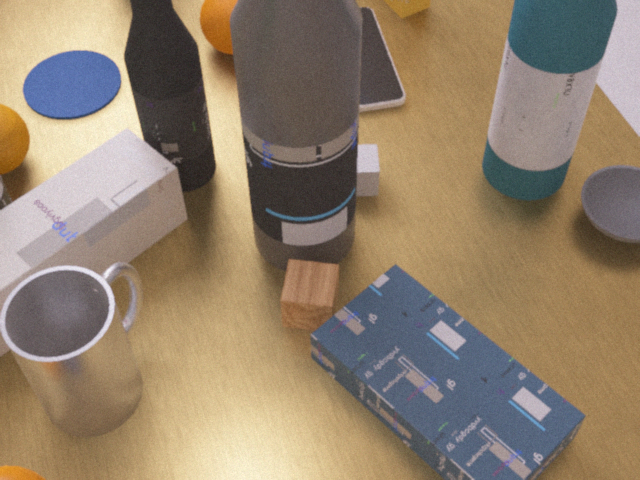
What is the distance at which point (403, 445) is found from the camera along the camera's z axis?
661 millimetres

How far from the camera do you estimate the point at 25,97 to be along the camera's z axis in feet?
2.887

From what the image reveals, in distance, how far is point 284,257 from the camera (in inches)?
29.15

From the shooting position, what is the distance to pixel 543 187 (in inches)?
31.02

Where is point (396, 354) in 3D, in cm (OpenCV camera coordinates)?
(5.7, 8.5, 66.5)

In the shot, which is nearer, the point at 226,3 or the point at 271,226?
the point at 271,226

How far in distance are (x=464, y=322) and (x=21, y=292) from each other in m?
0.322

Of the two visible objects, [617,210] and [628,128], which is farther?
[628,128]

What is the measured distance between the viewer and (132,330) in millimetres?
723

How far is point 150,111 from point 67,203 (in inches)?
3.93

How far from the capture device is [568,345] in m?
0.710

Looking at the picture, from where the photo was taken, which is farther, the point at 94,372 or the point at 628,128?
the point at 628,128

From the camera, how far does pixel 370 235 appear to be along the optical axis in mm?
778

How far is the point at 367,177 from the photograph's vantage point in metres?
0.785

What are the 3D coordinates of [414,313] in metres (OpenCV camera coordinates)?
(0.072, 0.056, 0.686)

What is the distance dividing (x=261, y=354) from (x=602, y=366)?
26.6cm

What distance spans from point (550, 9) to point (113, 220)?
0.369 meters
